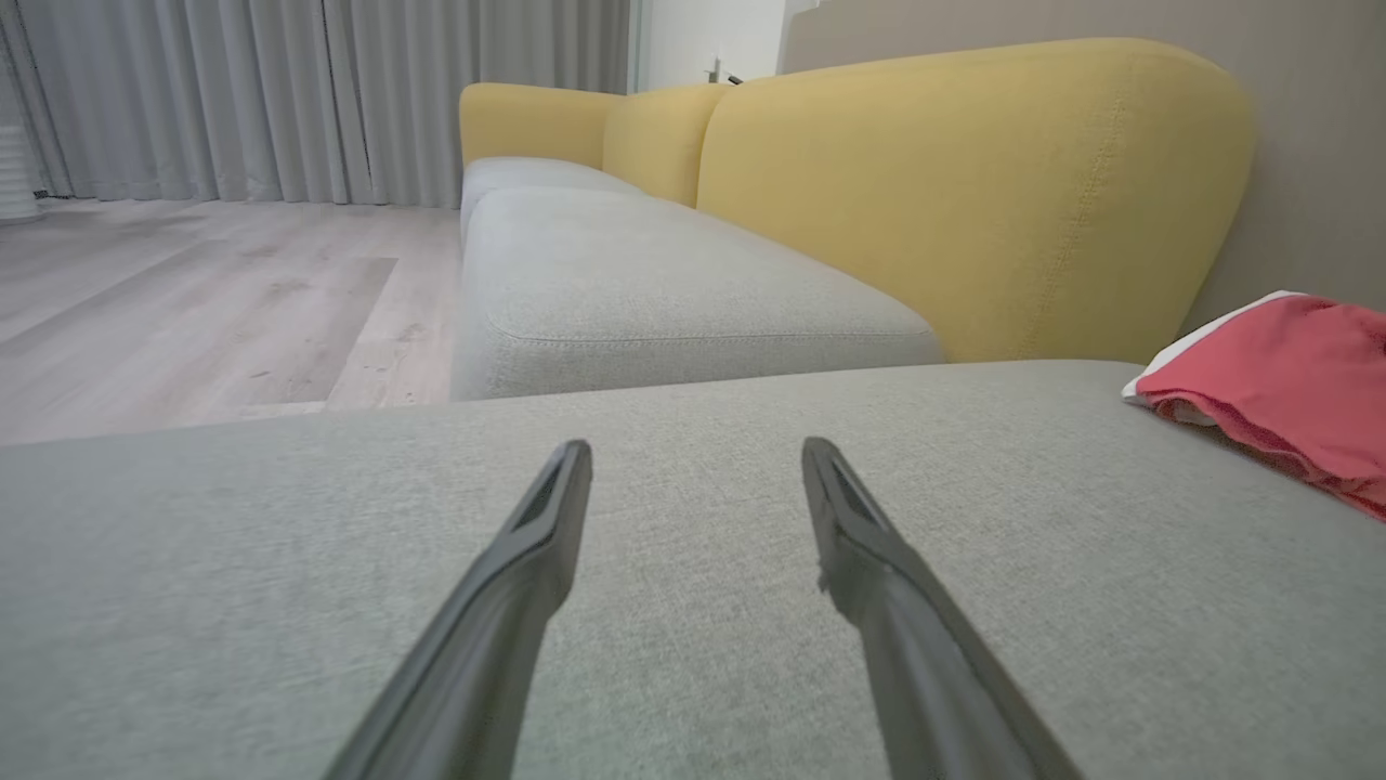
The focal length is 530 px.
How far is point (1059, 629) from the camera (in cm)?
15.3
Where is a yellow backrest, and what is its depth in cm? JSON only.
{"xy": [1012, 180], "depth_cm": 60.8}
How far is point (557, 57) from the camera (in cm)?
300.3
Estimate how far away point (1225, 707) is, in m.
0.134
